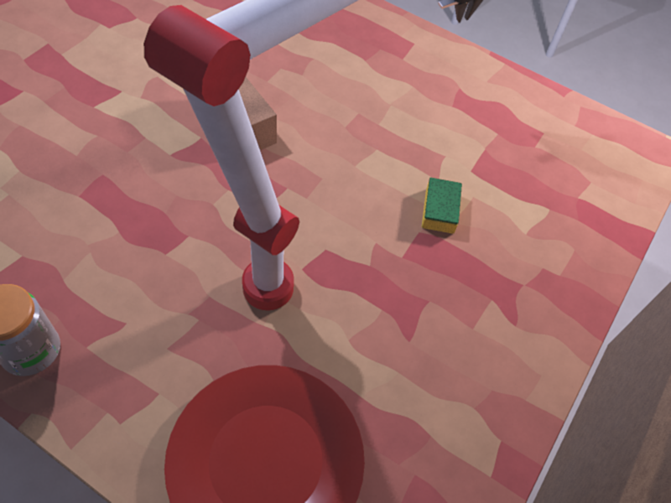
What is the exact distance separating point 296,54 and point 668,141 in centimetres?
74.3

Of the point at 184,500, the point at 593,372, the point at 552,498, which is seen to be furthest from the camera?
the point at 593,372

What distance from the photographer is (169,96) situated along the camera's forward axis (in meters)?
1.230

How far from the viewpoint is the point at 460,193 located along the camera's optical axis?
3.652 ft

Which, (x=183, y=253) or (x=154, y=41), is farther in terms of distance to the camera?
(x=183, y=253)

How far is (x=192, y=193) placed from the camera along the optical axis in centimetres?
111.3

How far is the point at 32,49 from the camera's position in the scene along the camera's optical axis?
50.04 inches

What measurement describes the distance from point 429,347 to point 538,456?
0.213 m

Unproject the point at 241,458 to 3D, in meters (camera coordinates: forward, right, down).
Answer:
(0.877, -0.125, 0.277)

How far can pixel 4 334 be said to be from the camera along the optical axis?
0.820 metres

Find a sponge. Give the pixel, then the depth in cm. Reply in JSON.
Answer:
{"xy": [442, 205], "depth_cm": 109.6}

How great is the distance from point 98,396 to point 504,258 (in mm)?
660

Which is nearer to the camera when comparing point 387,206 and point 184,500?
point 184,500

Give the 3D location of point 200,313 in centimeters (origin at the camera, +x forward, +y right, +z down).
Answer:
(99.3, -20.3, 9.3)

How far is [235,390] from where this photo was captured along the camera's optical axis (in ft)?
3.015

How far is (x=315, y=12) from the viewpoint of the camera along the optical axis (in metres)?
0.620

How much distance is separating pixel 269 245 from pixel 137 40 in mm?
689

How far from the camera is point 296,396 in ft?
3.029
